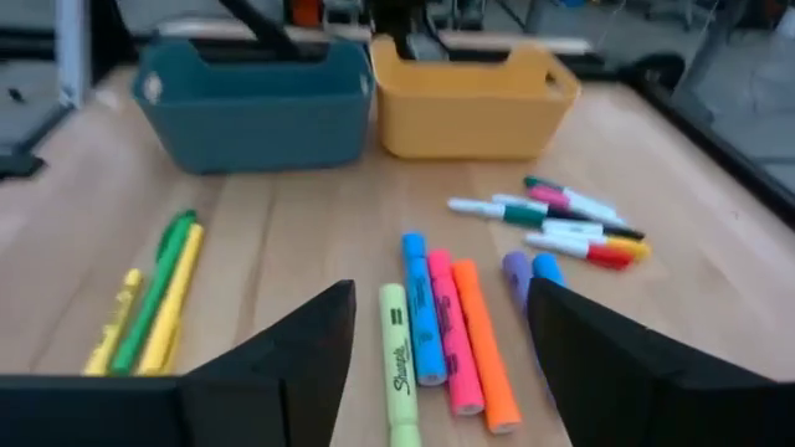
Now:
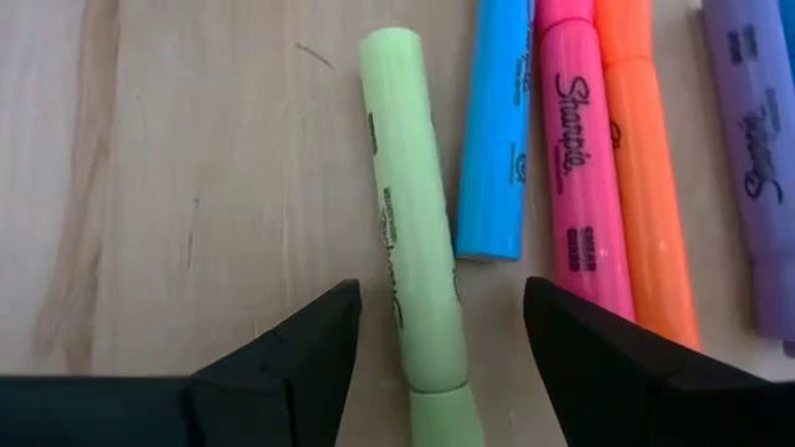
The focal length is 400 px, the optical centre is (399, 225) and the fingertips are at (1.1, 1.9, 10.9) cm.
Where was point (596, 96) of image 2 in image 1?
[455, 303]
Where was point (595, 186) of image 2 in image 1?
[456, 340]
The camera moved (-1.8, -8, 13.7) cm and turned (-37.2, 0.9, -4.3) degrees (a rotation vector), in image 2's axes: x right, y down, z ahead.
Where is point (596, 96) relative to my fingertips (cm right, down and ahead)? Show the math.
In image 1: (455, 303)
Lens distortion: small
Corrected for the turn = (455, 303) rotated by (37.2, -0.9, 4.3) degrees = (457, 33)
Shift in x = 457 - 596 = -139 px
Pixels from centre = 457 - 399 = 58 px
Depth = (focal length · move right - pixels from centre · move ahead) / shift = (400 · (-1.8) - 58 · 13.7) / (-139) = (-720 - 794.6) / (-139) = -1514.6 / (-139) = 10.9 cm
Right of the camera = (x - centre x) · depth / focal length = (596 - 399) · 10.9 / 400 = 5.4 cm
Down from the camera = (y - centre y) · depth / focal length = (96 - 225) · 10.9 / 400 = -3.5 cm
Offset = (right, down, depth) - fingertips = (5.4, -3.5, 10.9) - (1.1, 1.9, 10.9) = (4.3, -5.4, 0.0) cm
Between the fingers? no
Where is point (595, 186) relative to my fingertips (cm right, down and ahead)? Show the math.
In image 1: (456, 340)
Lens distortion: small
Corrected for the turn = (456, 340) rotated by (37.2, -0.9, 4.3) degrees = (452, 74)
Shift in x = 452 - 595 = -143 px
Pixels from centre = 452 - 399 = 53 px
Depth = (focal length · move right - pixels from centre · move ahead) / shift = (400 · (-1.8) - 53 · 13.7) / (-143) = (-720 - 726.1) / (-143) = -1446.1 / (-143) = 10.1 cm
Right of the camera = (x - centre x) · depth / focal length = (595 - 399) · 10.1 / 400 = 4.9 cm
Down from the camera = (y - centre y) · depth / focal length = (186 - 225) · 10.1 / 400 = -1.0 cm
Offset = (right, down, depth) - fingertips = (4.9, -1.0, 10.1) - (1.1, 1.9, 10.9) = (3.8, -2.9, -0.8) cm
Between the fingers? no
